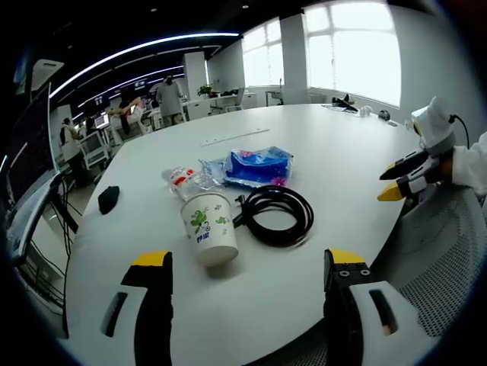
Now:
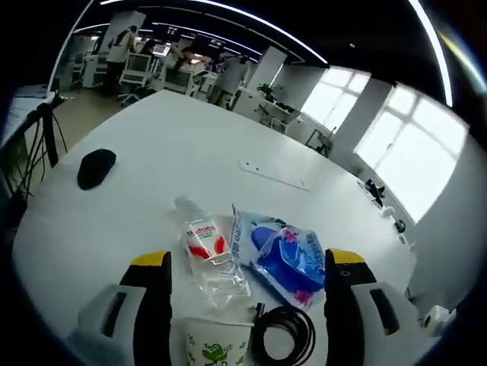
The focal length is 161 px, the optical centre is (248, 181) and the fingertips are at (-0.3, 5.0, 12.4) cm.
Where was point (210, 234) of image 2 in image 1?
[183, 170]
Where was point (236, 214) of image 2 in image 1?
[203, 163]
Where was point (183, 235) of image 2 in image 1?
[171, 185]
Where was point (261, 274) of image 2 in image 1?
[234, 182]
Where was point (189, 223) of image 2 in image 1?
[171, 174]
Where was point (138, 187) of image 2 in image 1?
[141, 191]
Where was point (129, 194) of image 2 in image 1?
[136, 196]
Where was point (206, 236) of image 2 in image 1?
[181, 172]
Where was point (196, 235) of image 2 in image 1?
[175, 175]
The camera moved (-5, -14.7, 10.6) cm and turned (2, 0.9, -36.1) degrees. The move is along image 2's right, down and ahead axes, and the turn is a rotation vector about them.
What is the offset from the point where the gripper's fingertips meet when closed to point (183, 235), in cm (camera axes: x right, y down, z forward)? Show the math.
Match in image 1: (171, 185)
Lens distortion: too large to triangulate
Depth ~ 18.0 cm
Right of the camera ~ -8.0 cm
Down from the camera ~ 6.8 cm
From the fingertips = (right, down, depth) - fingertips = (-8.0, 6.8, 18.0) - (-0.3, 5.0, 12.4) = (-7.7, 1.8, 5.6) cm
Would closing now pinch that exact spot? no
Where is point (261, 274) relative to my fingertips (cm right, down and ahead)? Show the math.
Match in image 1: (234, 182)
Lens distortion: too large to triangulate
Depth ~ 21.3 cm
Right of the camera ~ 2.0 cm
Down from the camera ~ 14.1 cm
From the fingertips = (right, down, depth) - fingertips = (2.0, 14.1, 21.3) - (-0.3, 5.0, 12.4) = (2.3, 9.1, 8.9) cm
Would closing now pinch that exact spot? no
